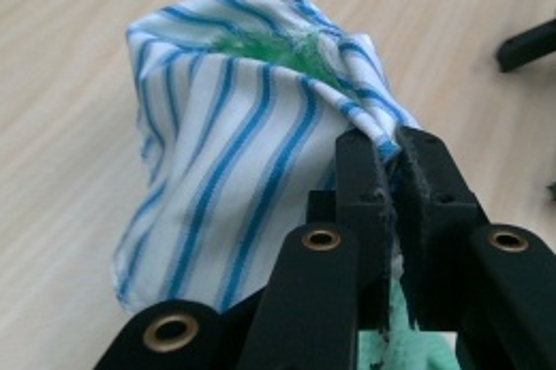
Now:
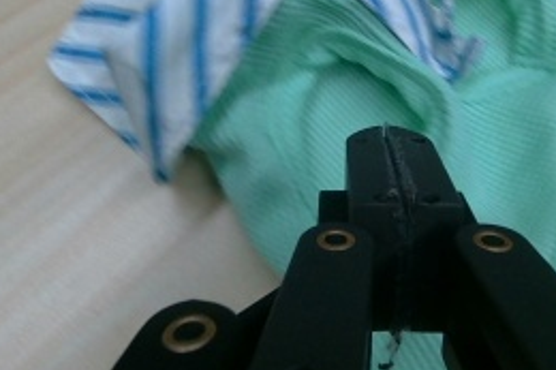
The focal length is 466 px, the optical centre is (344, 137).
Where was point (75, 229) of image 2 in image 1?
out of view
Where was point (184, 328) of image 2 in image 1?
on the gripper
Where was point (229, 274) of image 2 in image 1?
out of view
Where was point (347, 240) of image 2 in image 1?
on the gripper
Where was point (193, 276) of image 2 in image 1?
out of view
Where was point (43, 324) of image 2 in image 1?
out of view
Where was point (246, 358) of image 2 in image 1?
on the gripper
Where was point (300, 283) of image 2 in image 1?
on the gripper
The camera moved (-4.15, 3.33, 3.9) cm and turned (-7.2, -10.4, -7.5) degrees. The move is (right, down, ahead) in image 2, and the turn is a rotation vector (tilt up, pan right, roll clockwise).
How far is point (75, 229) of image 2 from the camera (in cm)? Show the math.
Same point in image 1: out of view, so can't triangulate
Depth by eye ~ 14.3 cm
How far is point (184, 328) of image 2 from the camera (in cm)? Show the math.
Same point in image 1: it moves with the camera, so can't triangulate
Depth by eye ~ 5.8 cm
